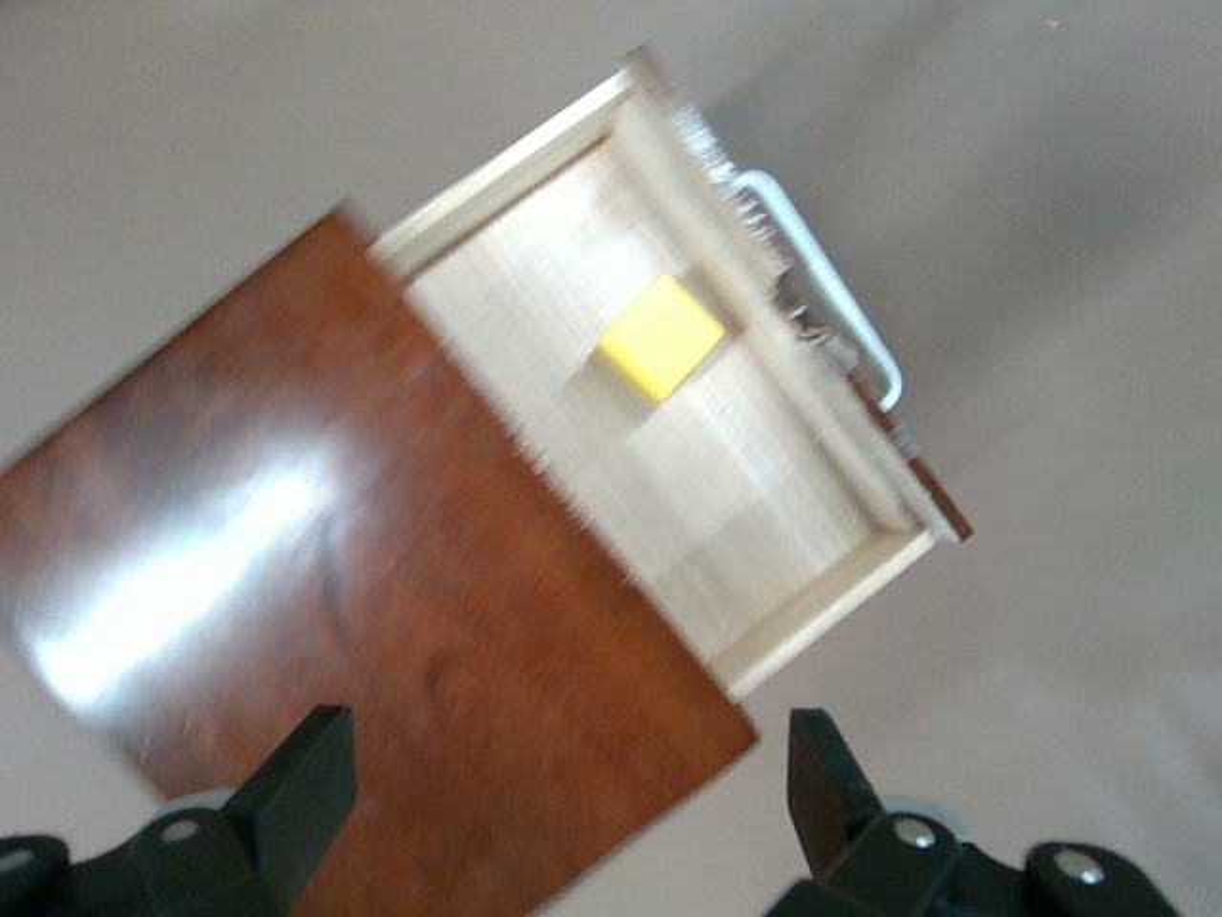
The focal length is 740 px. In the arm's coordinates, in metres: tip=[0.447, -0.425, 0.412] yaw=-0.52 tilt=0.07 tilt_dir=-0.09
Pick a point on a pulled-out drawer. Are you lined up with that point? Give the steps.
Pulled-out drawer: at (766, 516)
Where the gripper would land: (569, 567)
Offset right in the picture ≈ 0.157 m
Offset up in the picture ≈ -0.005 m (measured in the arm's xy plane; from this camera angle, the point appears above the landing spot)
Picture right, in the arm's axes = (cos(yaw), sin(yaw)) = (cos(-0.52), sin(-0.52)) = (0.868, -0.497)
Picture up, in the arm's axes = (-sin(yaw), cos(yaw)) = (0.497, 0.868)
Move = offset right × picture right + offset up × picture up = 0.157 × (0.868, -0.497) + (-0.005) × (0.497, 0.868) = (0.134, -0.082) m
Goal = tip + move = (0.447, -0.425) + (0.134, -0.082) = (0.581, -0.507) m
Length of the move = √(0.134² + (-0.082)²) = 0.157 m
Lined up (within 0.02 m)? 0.157 ≥ 0.02, so no
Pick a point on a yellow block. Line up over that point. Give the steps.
Yellow block: at (659, 339)
Where the gripper would land: (569, 567)
Offset right in the picture ≈ 0.064 m
Offset up in the picture ≈ 0.129 m
Picture right, in the arm's axes = (cos(yaw), sin(yaw)) = (cos(-0.52), sin(-0.52)) = (0.868, -0.497)
Picture up, in the arm's axes = (-sin(yaw), cos(yaw)) = (0.497, 0.868)
Move = offset right × picture right + offset up × picture up = 0.064 × (0.868, -0.497) + 0.129 × (0.497, 0.868) = (0.120, 0.080) m
Goal = tip + move = (0.447, -0.425) + (0.120, 0.080) = (0.567, -0.345) m
Length of the move = √(0.120² + 0.080²) = 0.144 m
Already lined up (within 0.02 m)? 0.144 ≥ 0.02, so no
